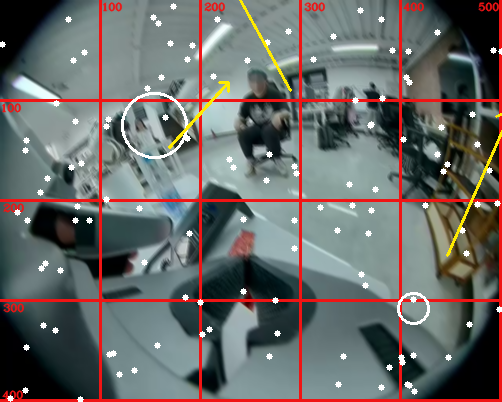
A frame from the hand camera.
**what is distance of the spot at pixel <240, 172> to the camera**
169 centimeters

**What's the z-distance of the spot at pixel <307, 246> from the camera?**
21 centimeters

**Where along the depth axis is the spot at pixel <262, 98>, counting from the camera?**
103 centimeters

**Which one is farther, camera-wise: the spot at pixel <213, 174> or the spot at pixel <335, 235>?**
The spot at pixel <213, 174>

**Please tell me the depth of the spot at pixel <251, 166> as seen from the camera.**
146 centimeters

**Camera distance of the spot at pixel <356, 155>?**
147 centimeters

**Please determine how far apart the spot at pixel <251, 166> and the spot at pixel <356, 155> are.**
173 centimeters

